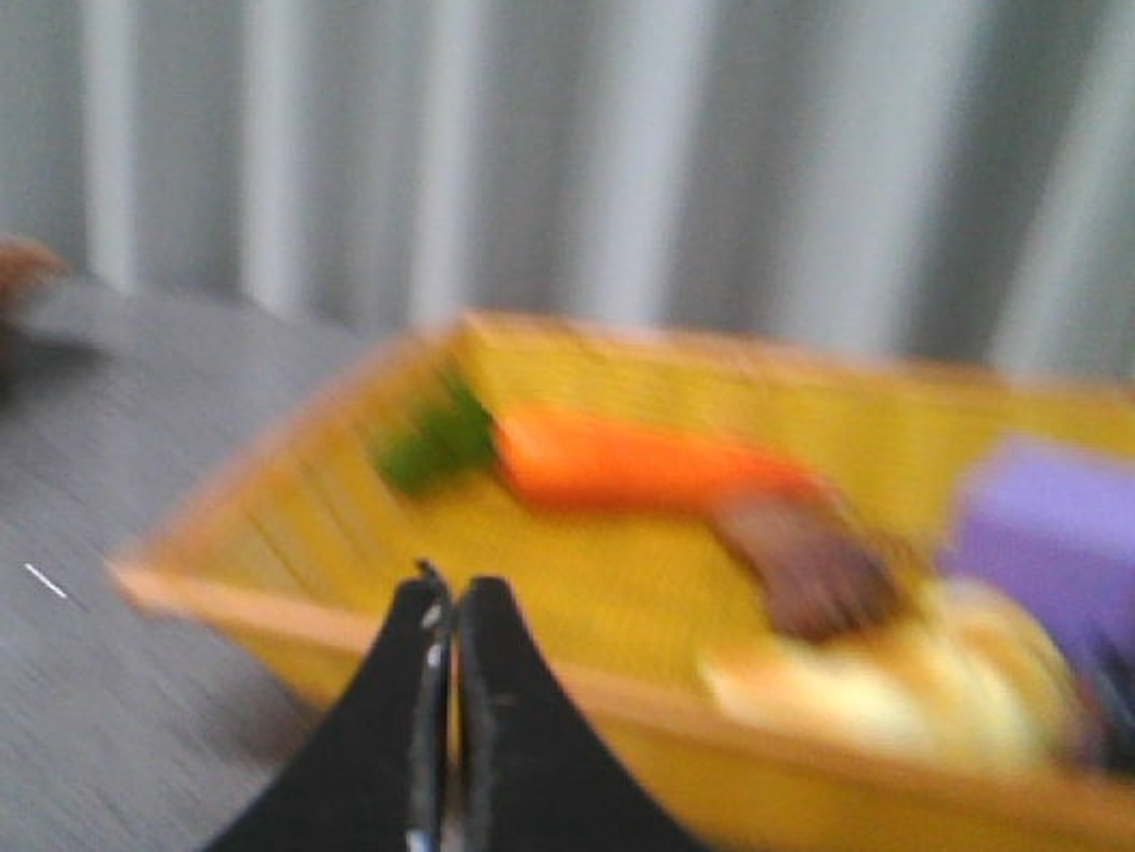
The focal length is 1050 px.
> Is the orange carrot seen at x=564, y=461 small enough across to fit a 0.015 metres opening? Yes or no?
No.
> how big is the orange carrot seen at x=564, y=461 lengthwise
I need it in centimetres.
Around 13.1 centimetres long.
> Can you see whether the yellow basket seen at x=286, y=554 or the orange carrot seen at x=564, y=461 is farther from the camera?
My answer is the orange carrot.
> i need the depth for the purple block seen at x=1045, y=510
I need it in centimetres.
About 35.4 centimetres from the camera.
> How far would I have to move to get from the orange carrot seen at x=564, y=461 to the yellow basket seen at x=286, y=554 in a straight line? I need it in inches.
My estimate is 5.5 inches.
